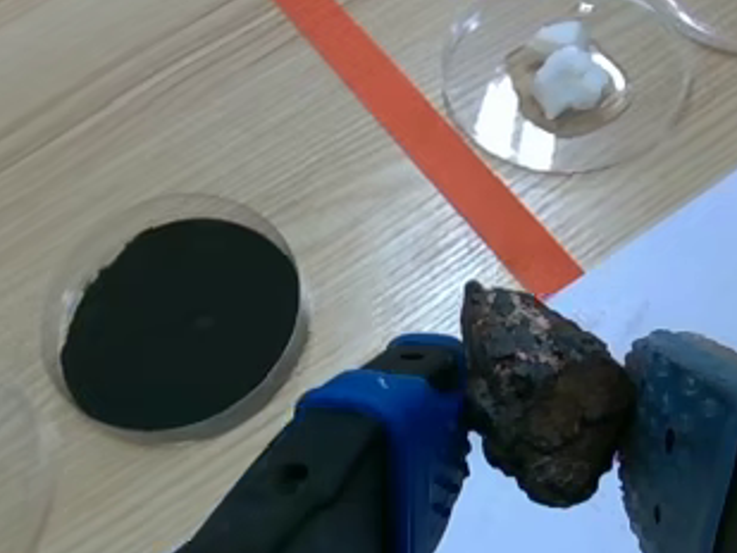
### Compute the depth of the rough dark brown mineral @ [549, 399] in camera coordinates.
13.5 cm

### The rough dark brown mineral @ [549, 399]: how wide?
2.7 cm

